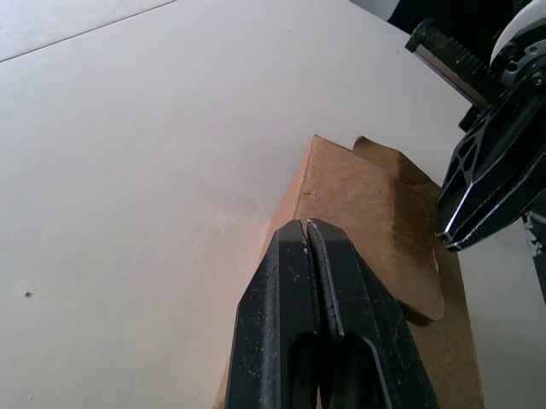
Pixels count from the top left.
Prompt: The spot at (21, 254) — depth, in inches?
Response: 5.1 in

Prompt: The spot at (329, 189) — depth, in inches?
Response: 4.8 in

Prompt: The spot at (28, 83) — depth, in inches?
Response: 7.2 in

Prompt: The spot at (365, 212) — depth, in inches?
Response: 4.6 in

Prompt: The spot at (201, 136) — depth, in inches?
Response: 8.1 in

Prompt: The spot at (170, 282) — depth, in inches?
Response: 5.7 in

